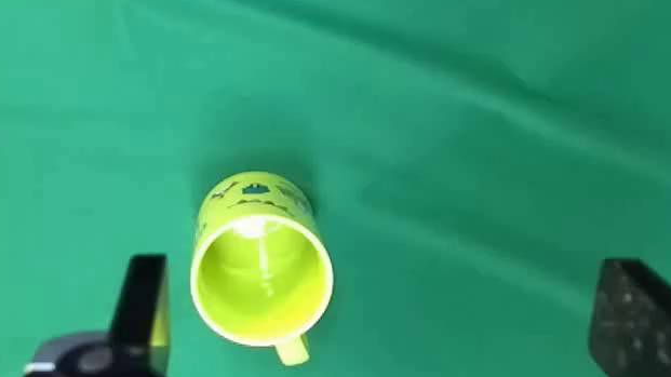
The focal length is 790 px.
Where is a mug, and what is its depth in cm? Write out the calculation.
Pixel: (260, 275)
Opposite edges: (253, 347), (275, 173)
Apparent size = √((275 - 253)² + (347 - 173)²) = 175 px
True size ≈ 11.7 cm
Depth = focal length · true size / apparent size = 790 · 11.7 / 175 = 52.8 cm
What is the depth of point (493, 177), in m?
0.556
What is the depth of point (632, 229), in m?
0.570
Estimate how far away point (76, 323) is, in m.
0.585
